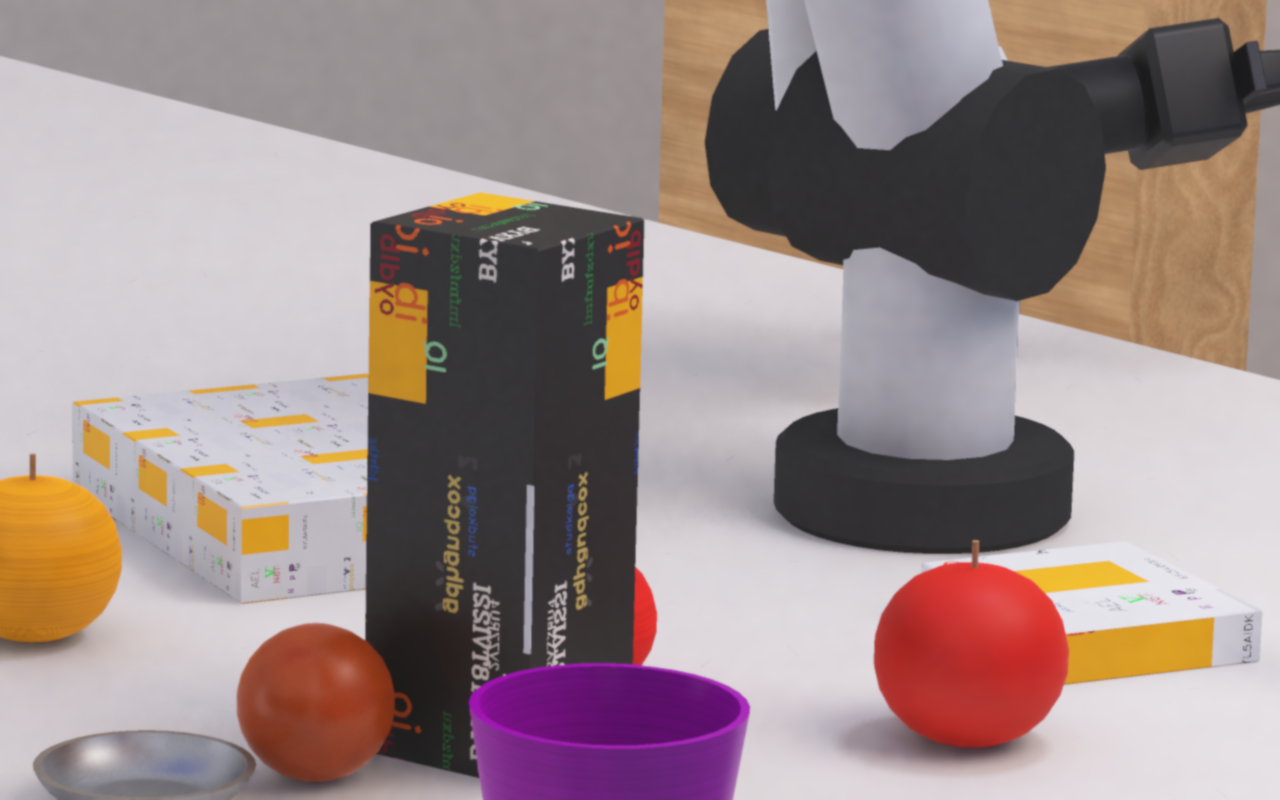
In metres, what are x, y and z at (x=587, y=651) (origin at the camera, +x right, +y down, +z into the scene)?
(-0.019, 0.091, 1.813)

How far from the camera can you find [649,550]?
6.899 ft

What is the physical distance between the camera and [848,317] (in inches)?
84.03

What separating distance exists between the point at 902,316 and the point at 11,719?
453mm

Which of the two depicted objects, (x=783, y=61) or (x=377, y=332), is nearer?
(x=377, y=332)

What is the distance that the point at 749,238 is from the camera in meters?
3.764

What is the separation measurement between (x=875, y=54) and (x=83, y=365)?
506 millimetres

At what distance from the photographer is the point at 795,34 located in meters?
2.181

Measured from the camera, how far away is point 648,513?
2160 millimetres

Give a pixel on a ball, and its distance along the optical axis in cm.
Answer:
(315, 702), 176.5 cm

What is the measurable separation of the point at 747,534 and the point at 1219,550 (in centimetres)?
20.0

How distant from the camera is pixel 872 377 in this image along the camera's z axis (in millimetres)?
2123

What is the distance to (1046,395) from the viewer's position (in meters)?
2.383

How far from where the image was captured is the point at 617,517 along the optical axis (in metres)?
1.816

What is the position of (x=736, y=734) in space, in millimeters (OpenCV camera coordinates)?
(30, 105, 1582)

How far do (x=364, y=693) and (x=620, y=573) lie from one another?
0.112 m

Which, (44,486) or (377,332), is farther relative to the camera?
(44,486)

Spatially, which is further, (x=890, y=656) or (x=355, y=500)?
(x=355, y=500)
